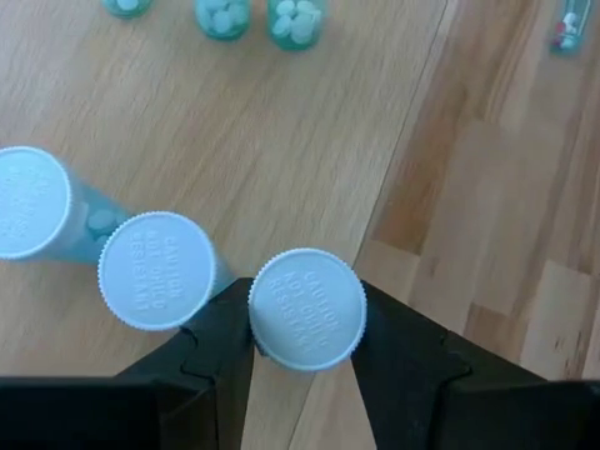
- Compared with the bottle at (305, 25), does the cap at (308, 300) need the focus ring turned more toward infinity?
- no
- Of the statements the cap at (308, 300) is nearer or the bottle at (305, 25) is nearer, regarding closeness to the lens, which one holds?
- the cap is nearer
